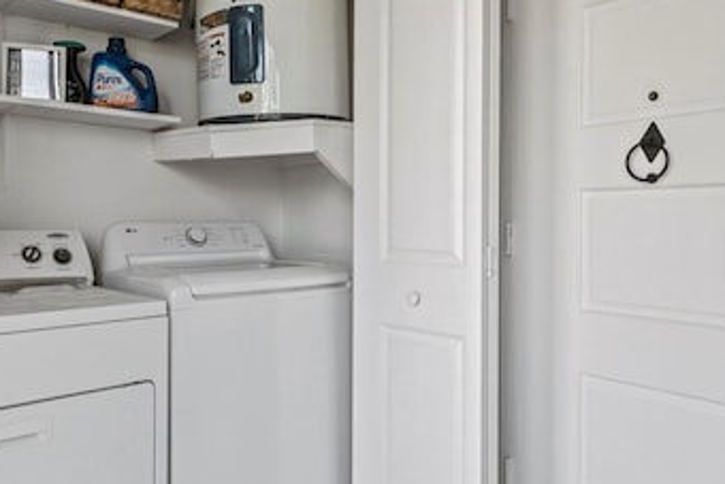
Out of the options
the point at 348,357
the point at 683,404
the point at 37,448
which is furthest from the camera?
the point at 348,357

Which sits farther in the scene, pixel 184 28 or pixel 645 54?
pixel 184 28

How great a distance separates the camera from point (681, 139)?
167 centimetres

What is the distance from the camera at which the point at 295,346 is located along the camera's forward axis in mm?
1866

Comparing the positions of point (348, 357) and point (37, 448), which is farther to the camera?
point (348, 357)

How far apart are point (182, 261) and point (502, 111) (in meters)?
1.20

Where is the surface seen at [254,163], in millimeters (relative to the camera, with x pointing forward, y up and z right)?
(2550, 330, -455)

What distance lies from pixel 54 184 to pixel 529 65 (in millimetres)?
1590

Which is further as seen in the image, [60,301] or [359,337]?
[359,337]

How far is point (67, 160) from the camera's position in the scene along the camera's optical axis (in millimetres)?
2038

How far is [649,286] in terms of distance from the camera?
68.9 inches

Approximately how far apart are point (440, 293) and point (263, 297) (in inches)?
19.8

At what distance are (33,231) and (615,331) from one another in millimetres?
1764

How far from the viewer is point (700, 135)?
1.64m

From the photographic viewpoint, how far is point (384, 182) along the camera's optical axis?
71.1 inches

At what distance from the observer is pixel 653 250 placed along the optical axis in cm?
173

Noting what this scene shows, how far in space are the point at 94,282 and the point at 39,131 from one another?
53 cm

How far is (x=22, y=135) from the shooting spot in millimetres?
1937

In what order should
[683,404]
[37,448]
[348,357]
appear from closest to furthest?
[37,448], [683,404], [348,357]

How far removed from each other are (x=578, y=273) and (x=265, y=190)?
4.31 ft

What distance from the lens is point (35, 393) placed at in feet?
4.45

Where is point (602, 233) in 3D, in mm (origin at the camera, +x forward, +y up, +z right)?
(1831, 27, 670)

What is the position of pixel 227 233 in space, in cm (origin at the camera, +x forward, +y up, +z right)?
(236, 3, -53)
